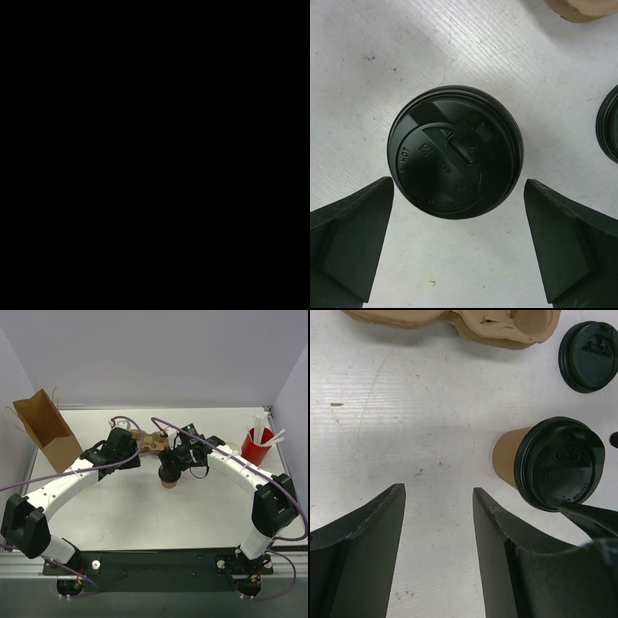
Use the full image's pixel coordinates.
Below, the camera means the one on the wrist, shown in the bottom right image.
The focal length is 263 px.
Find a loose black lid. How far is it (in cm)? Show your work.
Location: (590, 354)
Edge pixels: (586, 392), (593, 321)
Size in pixels = sqrt((593 - 586)^2 + (392 - 321)^2) = 71 px
Actual size: about 8.5 cm
Depth = focal length * actual size / size in pixels = 263 * 8.5 / 71 = 31.5 cm
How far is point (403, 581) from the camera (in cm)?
31.3
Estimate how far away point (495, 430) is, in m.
0.322
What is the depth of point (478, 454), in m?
0.319
